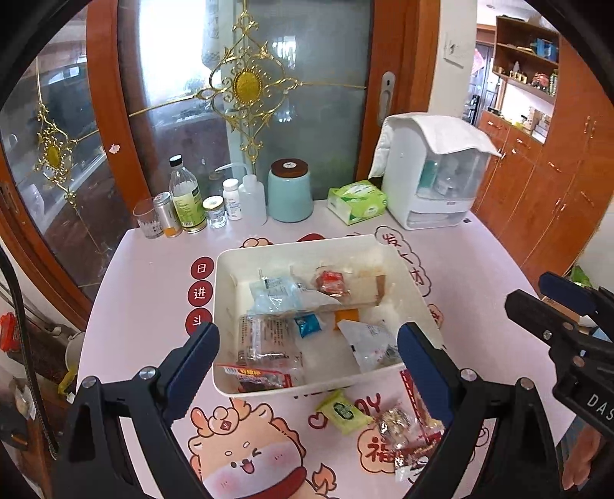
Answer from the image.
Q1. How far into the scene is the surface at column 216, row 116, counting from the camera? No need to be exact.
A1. approx. 455mm

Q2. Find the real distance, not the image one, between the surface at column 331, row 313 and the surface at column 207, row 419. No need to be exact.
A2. approx. 280mm

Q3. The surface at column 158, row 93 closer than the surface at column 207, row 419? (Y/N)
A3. N

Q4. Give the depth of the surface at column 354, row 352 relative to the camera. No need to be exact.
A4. approx. 321mm

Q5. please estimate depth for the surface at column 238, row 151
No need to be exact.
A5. approx. 539mm

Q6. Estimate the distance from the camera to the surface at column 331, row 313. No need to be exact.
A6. approx. 411mm

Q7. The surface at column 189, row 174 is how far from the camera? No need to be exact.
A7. approx. 481mm

